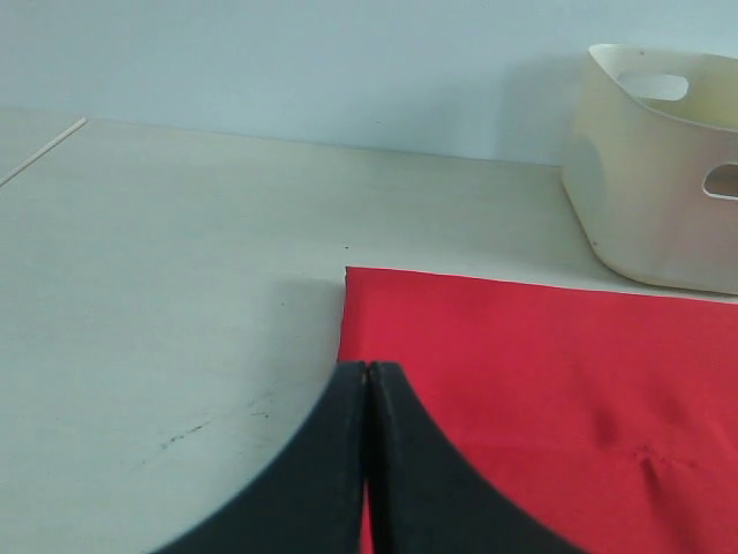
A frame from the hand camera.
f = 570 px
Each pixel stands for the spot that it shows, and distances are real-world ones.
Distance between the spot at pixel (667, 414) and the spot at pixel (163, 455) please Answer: about 11.7 inches
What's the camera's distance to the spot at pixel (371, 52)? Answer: about 24.3 inches
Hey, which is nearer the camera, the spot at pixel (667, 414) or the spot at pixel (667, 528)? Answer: the spot at pixel (667, 528)
